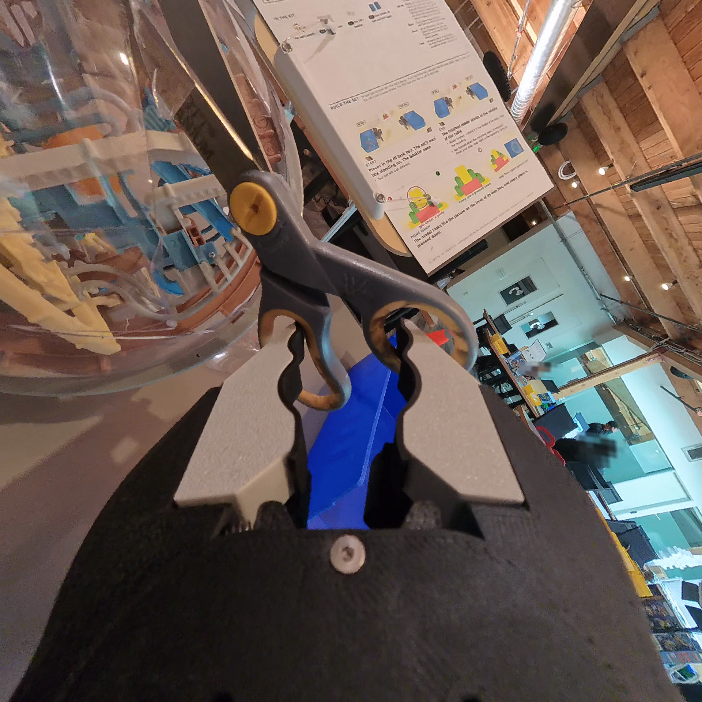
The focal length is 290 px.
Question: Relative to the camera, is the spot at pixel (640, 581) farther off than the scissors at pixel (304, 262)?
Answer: Yes.

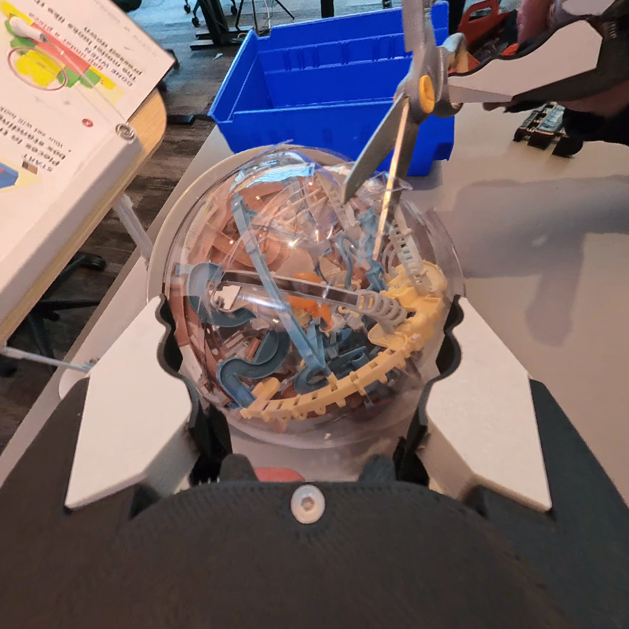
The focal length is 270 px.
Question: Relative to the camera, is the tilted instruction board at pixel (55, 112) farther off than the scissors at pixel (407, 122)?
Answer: Yes.

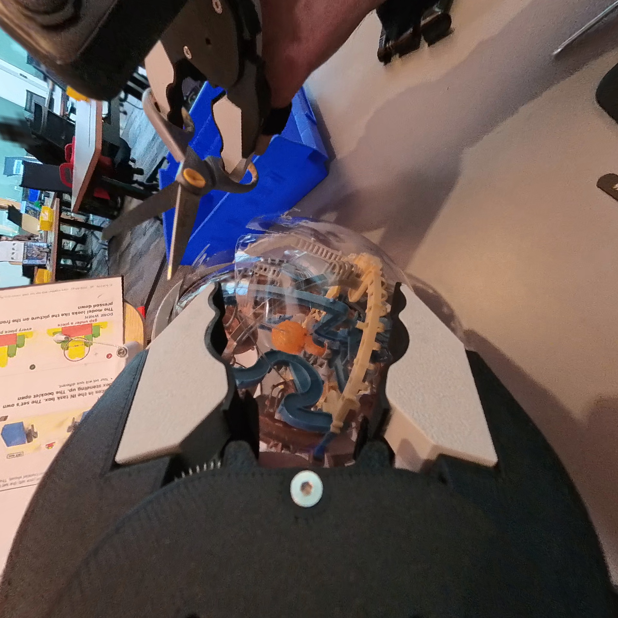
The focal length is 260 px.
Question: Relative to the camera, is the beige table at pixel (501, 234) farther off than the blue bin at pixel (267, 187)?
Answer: No.

